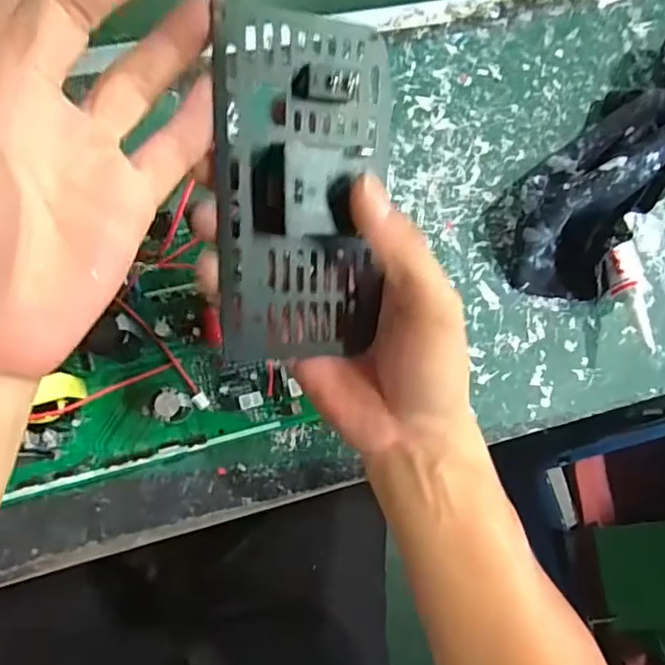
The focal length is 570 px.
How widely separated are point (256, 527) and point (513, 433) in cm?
27.7

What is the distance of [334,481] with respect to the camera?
334 mm

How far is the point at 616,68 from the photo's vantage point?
1.276ft

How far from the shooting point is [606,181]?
0.32m

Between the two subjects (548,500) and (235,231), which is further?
(548,500)

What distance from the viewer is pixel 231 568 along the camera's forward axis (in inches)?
20.02

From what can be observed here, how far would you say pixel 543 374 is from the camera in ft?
1.16

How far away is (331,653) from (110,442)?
0.27m

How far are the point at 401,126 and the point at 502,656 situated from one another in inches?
12.41

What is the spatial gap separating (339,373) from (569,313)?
187mm

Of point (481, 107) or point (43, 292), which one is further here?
point (481, 107)

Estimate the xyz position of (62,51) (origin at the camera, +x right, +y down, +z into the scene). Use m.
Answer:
(-0.091, -0.095, 0.208)

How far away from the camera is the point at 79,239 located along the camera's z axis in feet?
0.64

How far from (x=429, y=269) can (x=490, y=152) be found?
0.19 meters

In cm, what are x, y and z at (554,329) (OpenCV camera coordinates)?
(14.4, -0.2, 35.9)

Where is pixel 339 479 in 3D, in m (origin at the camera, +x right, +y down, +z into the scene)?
(0.004, 0.088, 0.334)

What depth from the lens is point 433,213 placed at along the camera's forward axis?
363mm

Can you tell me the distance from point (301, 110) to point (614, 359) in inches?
10.11

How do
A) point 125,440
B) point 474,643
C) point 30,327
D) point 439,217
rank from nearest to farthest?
point 30,327 < point 474,643 < point 125,440 < point 439,217

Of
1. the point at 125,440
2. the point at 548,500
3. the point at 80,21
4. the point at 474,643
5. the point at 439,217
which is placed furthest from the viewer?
the point at 548,500

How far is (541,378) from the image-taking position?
0.35 meters

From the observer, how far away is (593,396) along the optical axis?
354 mm

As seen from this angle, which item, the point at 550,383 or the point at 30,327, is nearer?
the point at 30,327
